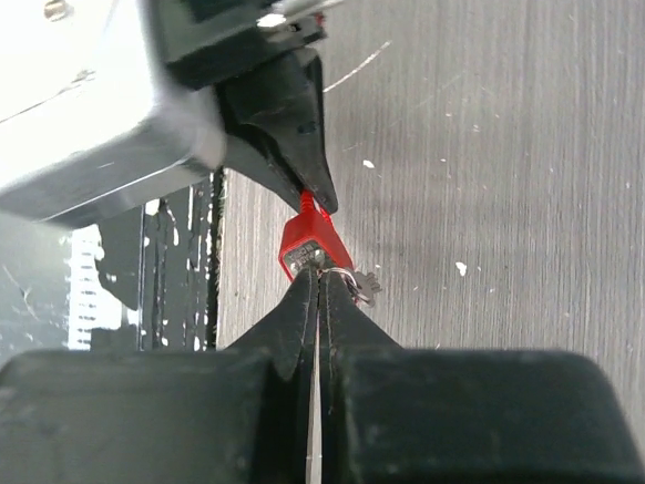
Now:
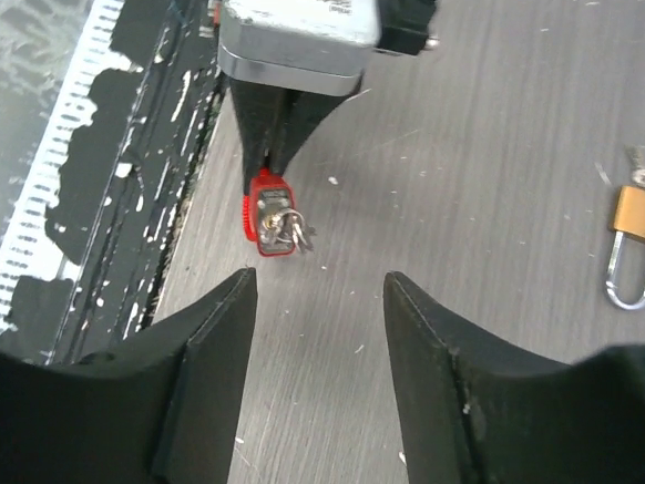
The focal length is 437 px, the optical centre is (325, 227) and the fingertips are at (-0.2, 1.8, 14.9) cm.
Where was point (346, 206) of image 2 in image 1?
[389, 189]
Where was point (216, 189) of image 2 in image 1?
[245, 205]
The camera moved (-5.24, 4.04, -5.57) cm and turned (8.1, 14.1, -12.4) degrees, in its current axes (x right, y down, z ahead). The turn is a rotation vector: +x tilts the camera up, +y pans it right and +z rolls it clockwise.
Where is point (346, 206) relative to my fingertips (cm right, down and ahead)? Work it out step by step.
Match in image 1: (389, 189)
Lens distortion: small
Corrected for the turn = (389, 189) rotated by (-8.1, -14.1, 12.4) degrees = (281, 254)
Shift in x = 281 − 346 = -65 px
Pixels from centre = 281 − 325 = -44 px
Depth = (focal length × move right − pixels from centre × move ahead) / shift = (437 × (-5.24) − (-44) × (-5.57)) / (-65) = (-2289.88 − 245.08) / (-65) = -2534.96 / (-65) = 39.0 cm
Right of the camera = (x − centre x) × depth / focal length = (346 − 325) × 39.0 / 437 = 1.9 cm
Down from the camera = (y − centre y) × depth / focal length = (206 − 227) × 39.0 / 437 = -1.9 cm
From the fingertips = (right, down, depth) − fingertips = (1.9, -1.9, 39.0) − (-0.2, 1.8, 14.9) = (2.1, -3.7, 24.1) cm
Between the fingers? no
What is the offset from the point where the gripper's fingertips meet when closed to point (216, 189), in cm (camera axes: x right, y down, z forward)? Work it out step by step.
Match in image 1: (245, 205)
Lens distortion: small
Corrected for the turn = (245, 205) rotated by (-8.1, -14.1, 12.4) degrees = (127, 237)
Shift in x = 127 − 216 = -89 px
Pixels from centre = 127 − 325 = -198 px
Depth = (focal length × move right − pixels from centre × move ahead) / shift = (437 × (-5.24) − (-198) × (-5.57)) / (-89) = (-2289.88 − 1102.86) / (-89) = -3392.74 / (-89) = 38.1 cm
Right of the camera = (x − centre x) × depth / focal length = (216 − 325) × 38.1 / 437 = -9.5 cm
Down from the camera = (y − centre y) × depth / focal length = (189 − 227) × 38.1 / 437 = -3.3 cm
From the fingertips = (right, down, depth) − fingertips = (-9.5, -3.3, 38.1) − (-0.2, 1.8, 14.9) = (-9.3, -5.1, 23.2) cm
Between the fingers? no
